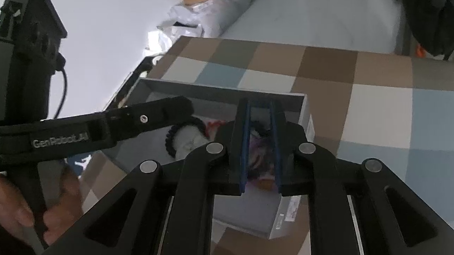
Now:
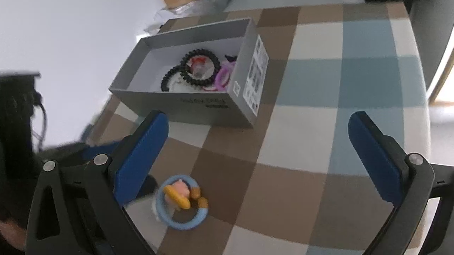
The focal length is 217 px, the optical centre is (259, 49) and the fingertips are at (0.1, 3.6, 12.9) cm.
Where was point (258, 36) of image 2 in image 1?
[310, 114]
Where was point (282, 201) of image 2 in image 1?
out of view
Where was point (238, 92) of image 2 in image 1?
[280, 224]
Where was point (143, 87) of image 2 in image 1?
[139, 147]
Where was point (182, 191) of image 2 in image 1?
out of view
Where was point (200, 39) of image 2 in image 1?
[223, 99]
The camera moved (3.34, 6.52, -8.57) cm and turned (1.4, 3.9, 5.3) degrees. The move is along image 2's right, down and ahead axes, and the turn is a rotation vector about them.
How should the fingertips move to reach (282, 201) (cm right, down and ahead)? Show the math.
Same point in image 1: out of view, so can't triangulate
Depth ≈ 14.5 cm
Right of the camera ≈ 1.8 cm
Down from the camera ≈ 12.4 cm
Offset = (right, down, depth) - fingertips = (1.8, 12.4, 14.5) - (0.1, 3.6, 12.9) = (1.7, 8.8, 1.6) cm
Between the fingers? no
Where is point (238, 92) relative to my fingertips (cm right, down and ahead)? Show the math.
Same point in image 1: (280, 224)
Lens distortion: too large to triangulate
Depth ≈ 18.2 cm
Right of the camera = (x - centre x) · depth / focal length = (238 - 259) · 18.2 / 217 = -1.8 cm
Down from the camera = (y - centre y) · depth / focal length = (92 - 49) · 18.2 / 217 = 3.6 cm
Offset = (right, down, depth) - fingertips = (-1.8, 3.6, 18.2) - (0.1, 3.6, 12.9) = (-1.9, 0.0, 5.3) cm
Between the fingers? no
